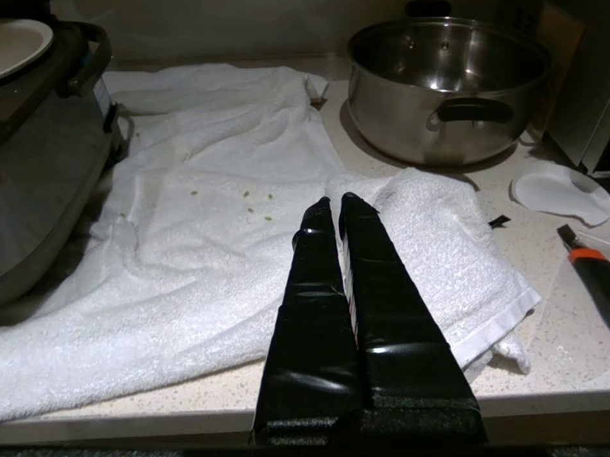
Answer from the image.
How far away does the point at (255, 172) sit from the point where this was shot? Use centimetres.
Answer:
52.9 cm.
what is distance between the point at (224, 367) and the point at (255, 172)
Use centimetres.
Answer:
Around 26.6 cm, point to point.
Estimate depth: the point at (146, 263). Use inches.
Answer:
Approximately 16.2 in.
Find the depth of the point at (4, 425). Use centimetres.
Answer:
I'd estimate 31.1 cm.
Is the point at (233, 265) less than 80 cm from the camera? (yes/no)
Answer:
yes
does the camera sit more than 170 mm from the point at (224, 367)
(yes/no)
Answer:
yes
